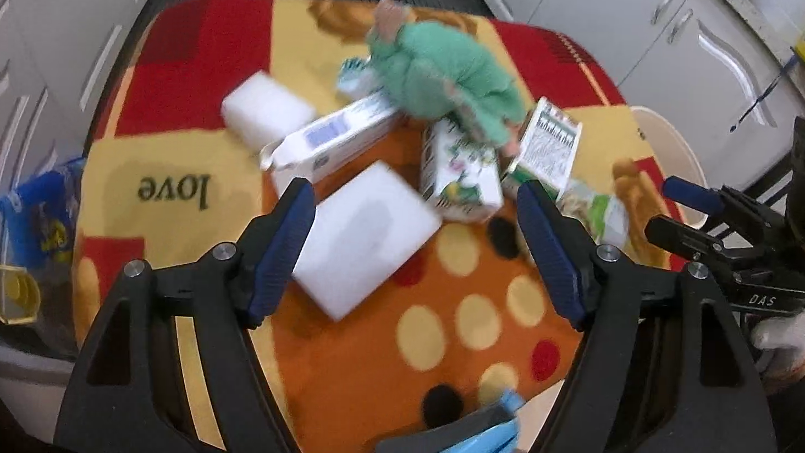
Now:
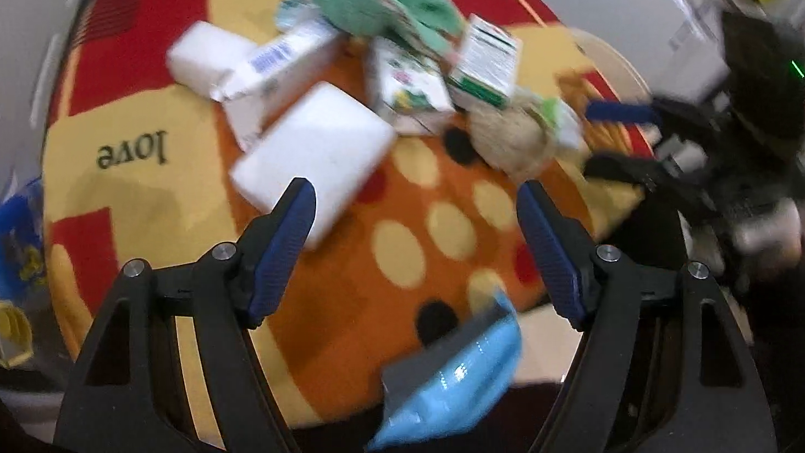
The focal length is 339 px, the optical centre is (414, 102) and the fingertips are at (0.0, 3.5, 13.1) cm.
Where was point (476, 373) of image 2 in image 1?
out of view
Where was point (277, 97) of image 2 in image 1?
[328, 167]
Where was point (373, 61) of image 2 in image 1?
[431, 142]
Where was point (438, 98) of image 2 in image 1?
[490, 192]
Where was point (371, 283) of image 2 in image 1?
[388, 361]
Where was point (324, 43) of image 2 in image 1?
[382, 118]
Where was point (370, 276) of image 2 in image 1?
[388, 355]
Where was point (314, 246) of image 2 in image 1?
[338, 317]
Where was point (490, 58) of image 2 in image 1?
[549, 147]
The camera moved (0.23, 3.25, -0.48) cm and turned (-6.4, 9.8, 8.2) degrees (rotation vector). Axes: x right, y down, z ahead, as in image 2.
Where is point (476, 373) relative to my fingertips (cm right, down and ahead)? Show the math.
Match in image 1: out of view, so can't triangulate
Estimated depth: about 13.0 cm
Right of the camera: about 3.2 cm
Down from the camera: about 13.9 cm
Offset = (right, down, depth) - fingertips = (3.2, 13.9, 13.0) - (0.0, 3.5, 13.1) = (3.2, 10.4, -0.1) cm
If I closed now, would that point be between the fingertips? no
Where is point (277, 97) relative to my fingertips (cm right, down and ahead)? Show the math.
Match in image 1: (328, 167)
Lens distortion: too large to triangulate
Estimated depth: about 20.7 cm
Right of the camera: about -8.8 cm
Down from the camera: about -0.3 cm
Offset = (right, down, depth) - fingertips = (-8.8, -0.3, 20.7) - (0.0, 3.5, 13.1) = (-8.8, -3.8, 7.6) cm
If I closed now, would that point be between the fingertips? no
